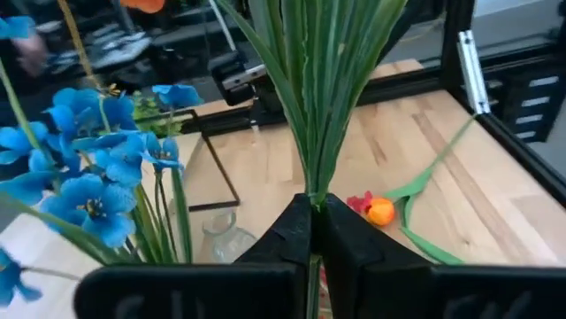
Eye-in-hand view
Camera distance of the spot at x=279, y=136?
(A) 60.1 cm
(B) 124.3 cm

A

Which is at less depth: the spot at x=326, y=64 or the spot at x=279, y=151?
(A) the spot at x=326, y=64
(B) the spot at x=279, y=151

A

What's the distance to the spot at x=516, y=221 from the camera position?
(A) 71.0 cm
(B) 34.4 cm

B

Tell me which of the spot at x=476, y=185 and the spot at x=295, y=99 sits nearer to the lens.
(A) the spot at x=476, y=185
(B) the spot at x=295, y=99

B

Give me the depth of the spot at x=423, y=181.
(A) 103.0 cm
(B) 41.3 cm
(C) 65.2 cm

B

